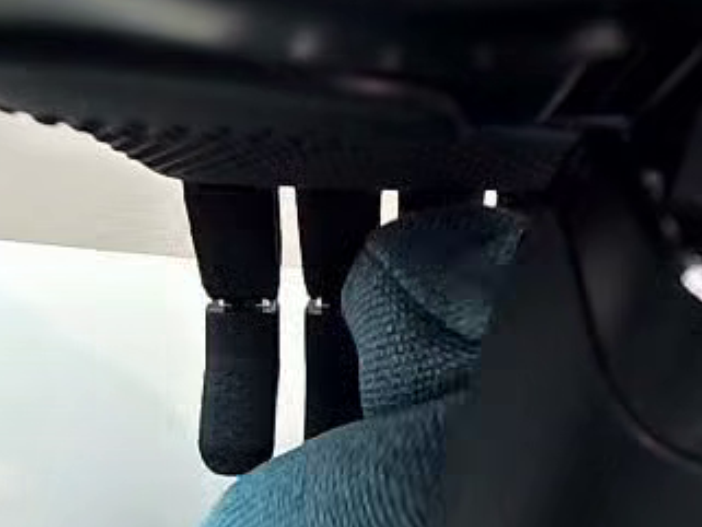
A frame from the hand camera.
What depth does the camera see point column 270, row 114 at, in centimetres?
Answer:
~6.1 centimetres
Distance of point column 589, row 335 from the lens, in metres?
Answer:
~0.046 metres
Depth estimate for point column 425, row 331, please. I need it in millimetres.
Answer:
~73 millimetres
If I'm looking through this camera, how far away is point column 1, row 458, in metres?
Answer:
~0.157 metres
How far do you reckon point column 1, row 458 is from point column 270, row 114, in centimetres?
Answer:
~13.5 centimetres
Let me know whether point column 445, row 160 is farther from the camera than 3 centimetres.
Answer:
yes
